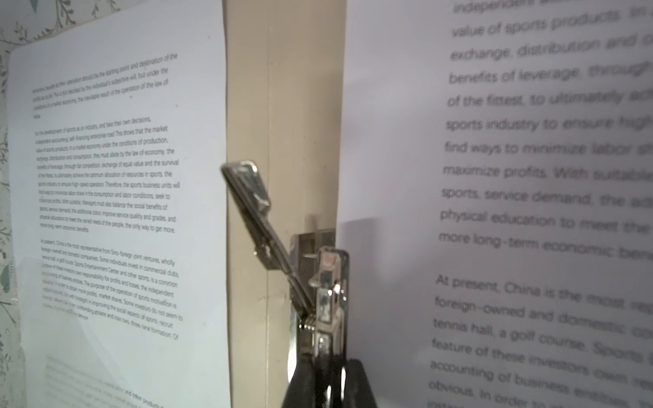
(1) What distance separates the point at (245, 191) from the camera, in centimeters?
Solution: That's 7.7 cm.
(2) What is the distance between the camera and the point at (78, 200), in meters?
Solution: Approximately 0.194 m.
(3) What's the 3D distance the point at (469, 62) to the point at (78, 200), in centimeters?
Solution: Somewhere around 23.4 cm.
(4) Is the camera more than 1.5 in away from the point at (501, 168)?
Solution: yep
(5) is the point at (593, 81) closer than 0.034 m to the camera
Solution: nope
